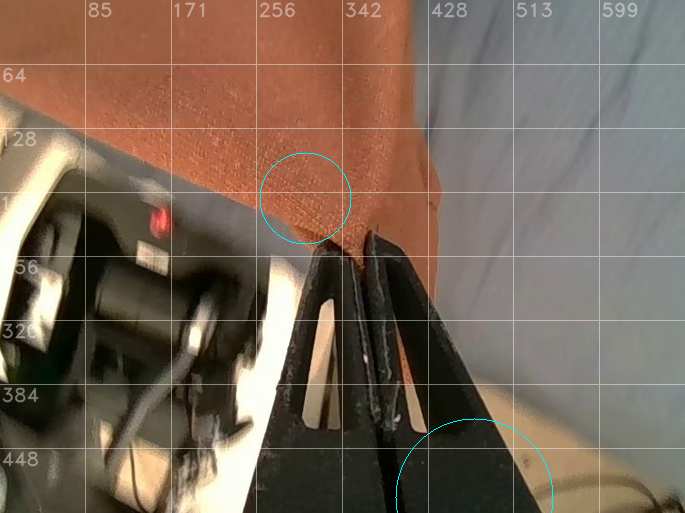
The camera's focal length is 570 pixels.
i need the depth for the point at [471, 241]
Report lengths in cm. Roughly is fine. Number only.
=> 26
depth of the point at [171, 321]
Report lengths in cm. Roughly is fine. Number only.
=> 79
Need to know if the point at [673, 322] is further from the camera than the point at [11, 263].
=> no
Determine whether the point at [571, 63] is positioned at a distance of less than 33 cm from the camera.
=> yes
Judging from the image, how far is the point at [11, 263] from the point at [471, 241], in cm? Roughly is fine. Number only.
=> 71
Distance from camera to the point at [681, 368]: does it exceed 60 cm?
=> no
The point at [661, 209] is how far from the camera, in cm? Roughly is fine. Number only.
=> 24
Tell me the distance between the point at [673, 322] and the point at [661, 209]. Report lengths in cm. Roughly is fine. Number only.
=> 5
